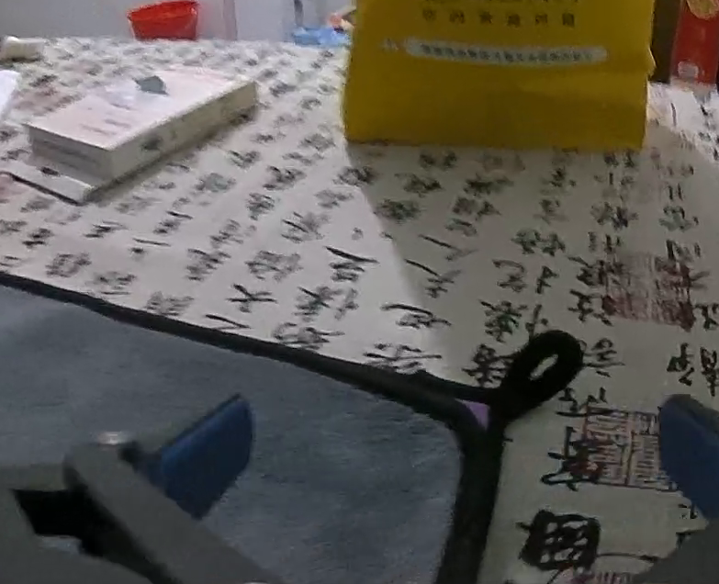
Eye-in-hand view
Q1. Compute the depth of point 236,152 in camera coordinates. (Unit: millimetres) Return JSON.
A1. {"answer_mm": 404}

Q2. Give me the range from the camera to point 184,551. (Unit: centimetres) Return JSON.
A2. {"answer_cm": 6.8}

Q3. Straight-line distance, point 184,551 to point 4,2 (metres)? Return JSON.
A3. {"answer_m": 3.868}

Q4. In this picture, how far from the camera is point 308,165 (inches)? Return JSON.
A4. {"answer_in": 15.1}

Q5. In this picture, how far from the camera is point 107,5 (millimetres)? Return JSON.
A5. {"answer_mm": 2919}

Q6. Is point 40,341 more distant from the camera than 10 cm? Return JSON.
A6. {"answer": true}

